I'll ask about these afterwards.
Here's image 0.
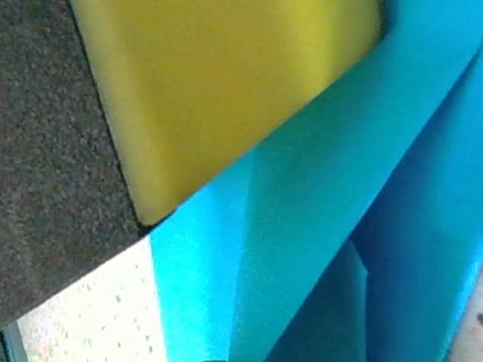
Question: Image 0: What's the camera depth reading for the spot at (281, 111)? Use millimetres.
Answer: Approximately 66 mm

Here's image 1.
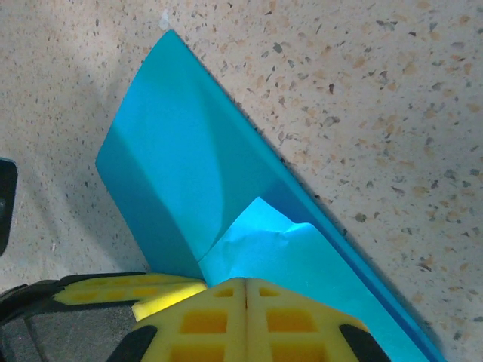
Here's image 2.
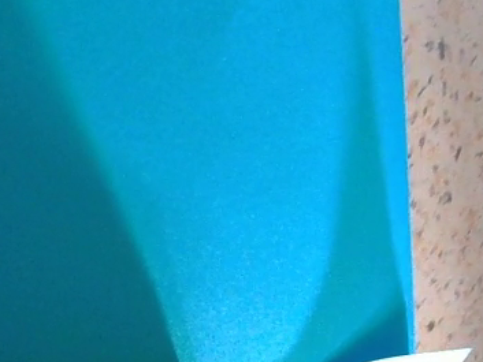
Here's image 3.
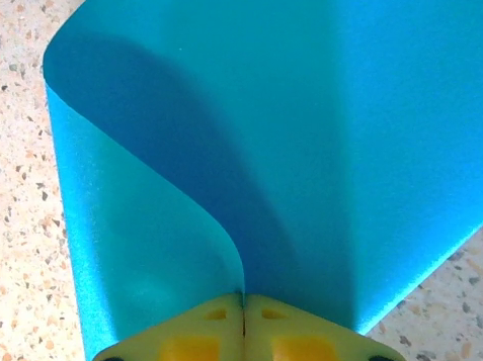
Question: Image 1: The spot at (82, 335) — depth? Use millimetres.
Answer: Approximately 103 mm

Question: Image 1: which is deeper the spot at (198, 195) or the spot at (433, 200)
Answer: The spot at (198, 195)

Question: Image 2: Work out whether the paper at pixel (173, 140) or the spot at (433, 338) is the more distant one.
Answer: The spot at (433, 338)

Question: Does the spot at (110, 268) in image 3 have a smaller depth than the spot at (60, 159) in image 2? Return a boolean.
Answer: False

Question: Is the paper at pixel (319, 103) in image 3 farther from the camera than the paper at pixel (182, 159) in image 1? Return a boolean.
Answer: False

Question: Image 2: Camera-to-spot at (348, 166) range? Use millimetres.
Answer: Approximately 111 mm

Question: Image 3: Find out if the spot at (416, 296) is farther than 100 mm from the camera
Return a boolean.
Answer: False

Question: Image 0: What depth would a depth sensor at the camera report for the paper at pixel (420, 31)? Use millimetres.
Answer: Approximately 73 mm

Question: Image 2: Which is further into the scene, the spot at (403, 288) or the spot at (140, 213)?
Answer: The spot at (403, 288)

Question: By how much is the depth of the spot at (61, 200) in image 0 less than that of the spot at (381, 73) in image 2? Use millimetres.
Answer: 54 mm

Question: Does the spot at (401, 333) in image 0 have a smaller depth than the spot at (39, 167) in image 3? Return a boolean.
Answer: True

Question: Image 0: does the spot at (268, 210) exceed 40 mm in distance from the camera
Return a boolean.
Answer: True

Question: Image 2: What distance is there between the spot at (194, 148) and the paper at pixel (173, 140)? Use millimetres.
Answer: Approximately 4 mm

